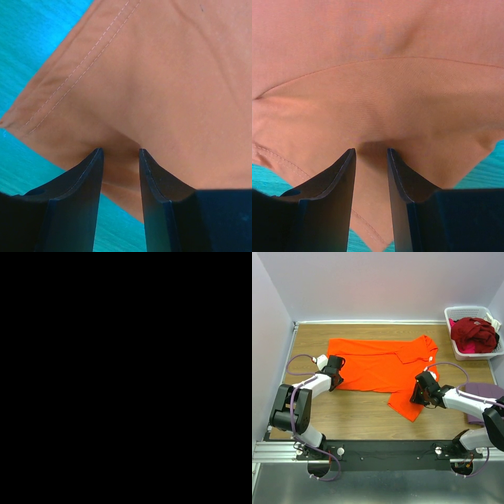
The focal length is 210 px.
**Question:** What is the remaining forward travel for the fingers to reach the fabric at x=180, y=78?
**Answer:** 0.040 meters along the approach axis.

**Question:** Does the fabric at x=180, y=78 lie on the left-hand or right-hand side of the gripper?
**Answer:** The answer is right.

